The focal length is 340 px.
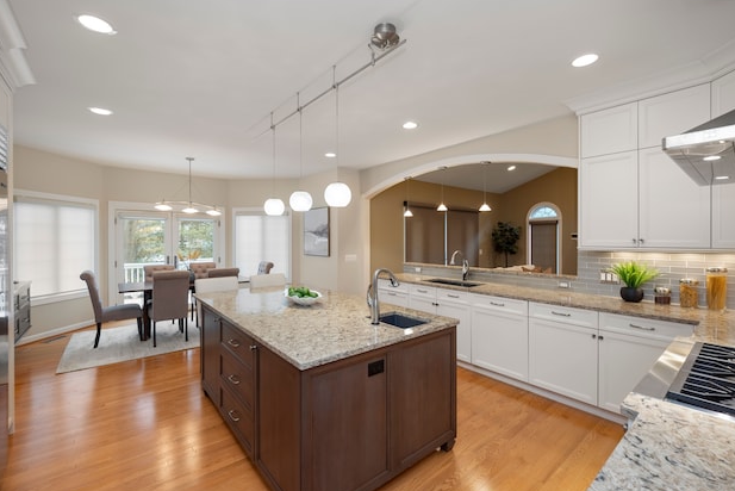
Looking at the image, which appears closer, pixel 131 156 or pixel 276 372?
pixel 276 372

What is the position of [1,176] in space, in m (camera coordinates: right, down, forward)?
(-2.02, -0.38, 1.86)

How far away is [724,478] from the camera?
0.76 metres

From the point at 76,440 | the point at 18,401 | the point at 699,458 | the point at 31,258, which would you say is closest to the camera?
the point at 699,458

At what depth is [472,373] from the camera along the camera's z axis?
363 centimetres

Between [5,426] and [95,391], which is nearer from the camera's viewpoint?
[5,426]

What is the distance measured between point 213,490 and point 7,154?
2.47m

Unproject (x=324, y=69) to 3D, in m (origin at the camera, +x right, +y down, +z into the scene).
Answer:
(-0.31, -1.26, 2.43)

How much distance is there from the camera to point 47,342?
455 centimetres

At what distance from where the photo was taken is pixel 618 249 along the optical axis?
2851 mm

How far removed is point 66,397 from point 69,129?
284cm

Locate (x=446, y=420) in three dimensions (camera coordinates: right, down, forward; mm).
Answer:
(526, 1167, 2266)

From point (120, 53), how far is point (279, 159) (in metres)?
2.98

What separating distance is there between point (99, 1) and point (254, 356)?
2057 millimetres

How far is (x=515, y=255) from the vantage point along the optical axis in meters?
4.52

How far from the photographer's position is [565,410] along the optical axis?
113 inches

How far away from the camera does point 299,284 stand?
7.04m

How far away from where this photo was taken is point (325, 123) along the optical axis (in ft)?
11.7

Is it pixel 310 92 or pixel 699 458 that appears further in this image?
pixel 310 92

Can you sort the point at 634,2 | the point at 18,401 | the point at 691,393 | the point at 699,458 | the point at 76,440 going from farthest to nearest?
the point at 18,401 > the point at 76,440 > the point at 634,2 > the point at 691,393 > the point at 699,458

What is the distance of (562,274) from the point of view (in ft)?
12.3

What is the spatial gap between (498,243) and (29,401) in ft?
17.6

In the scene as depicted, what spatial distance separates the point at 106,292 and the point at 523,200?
681 centimetres
